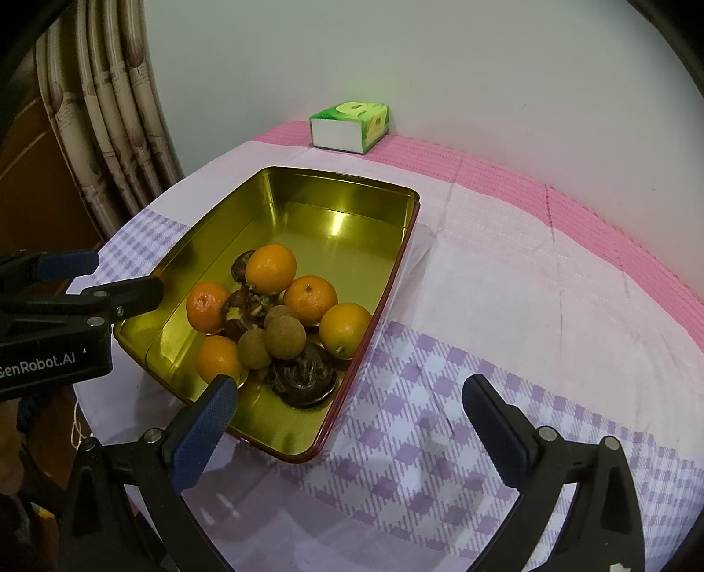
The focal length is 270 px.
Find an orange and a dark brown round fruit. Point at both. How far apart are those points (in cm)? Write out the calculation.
Orange: at (343, 324), depth ≈ 16.4 cm
Dark brown round fruit: at (284, 336), depth ≈ 14.6 cm
Offset across the image ≈ 3.2 cm
Depth offset = 16.4 − 14.6 = 1.8 cm
Total distance = √(offset across the image² + depth offset²) = √(3.2² + 1.8²) = 3.7 cm
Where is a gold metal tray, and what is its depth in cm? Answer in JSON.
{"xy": [346, 227], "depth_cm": 27.0}
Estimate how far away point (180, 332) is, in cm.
19.7
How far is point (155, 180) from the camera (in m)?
0.807
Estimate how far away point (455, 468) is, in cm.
13.8
